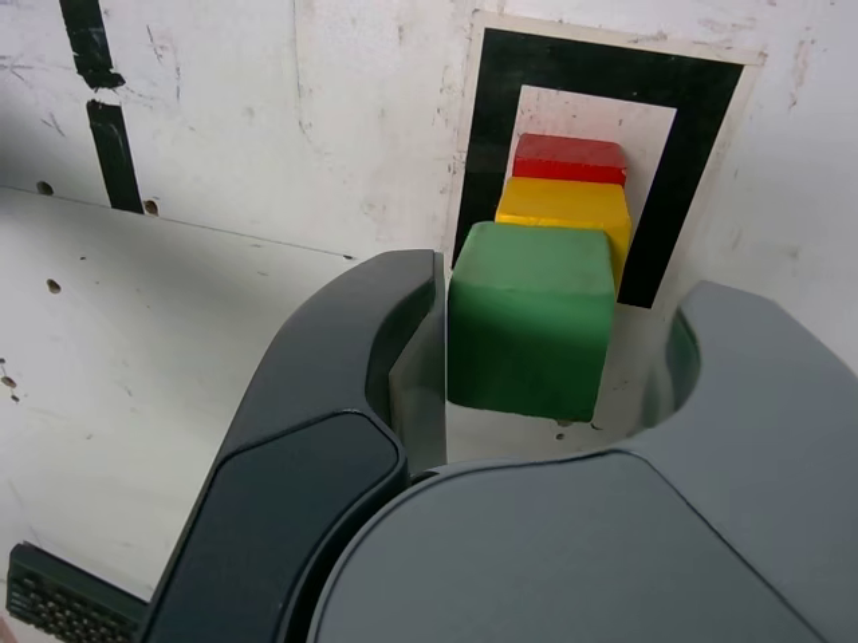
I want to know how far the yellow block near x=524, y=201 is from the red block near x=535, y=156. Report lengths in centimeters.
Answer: 3.7 cm
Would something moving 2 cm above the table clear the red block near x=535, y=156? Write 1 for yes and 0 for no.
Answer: 0
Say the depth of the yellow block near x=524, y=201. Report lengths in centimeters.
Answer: 16.2 cm
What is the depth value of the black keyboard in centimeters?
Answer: 49.7 cm
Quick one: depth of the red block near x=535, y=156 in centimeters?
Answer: 18.9 cm
